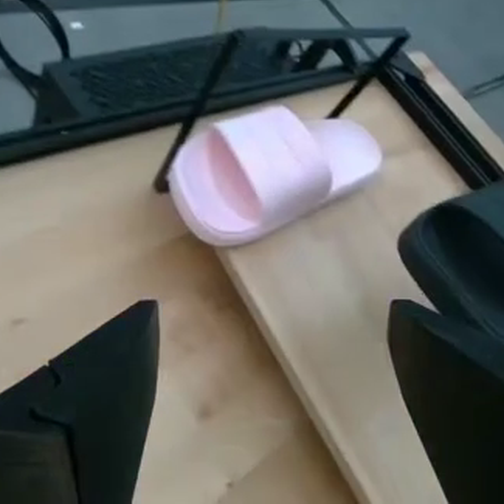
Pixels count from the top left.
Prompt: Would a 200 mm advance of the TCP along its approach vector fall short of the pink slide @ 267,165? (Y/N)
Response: Y

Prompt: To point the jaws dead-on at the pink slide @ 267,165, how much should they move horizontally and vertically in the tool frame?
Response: 18 mm right, then 29 mm down

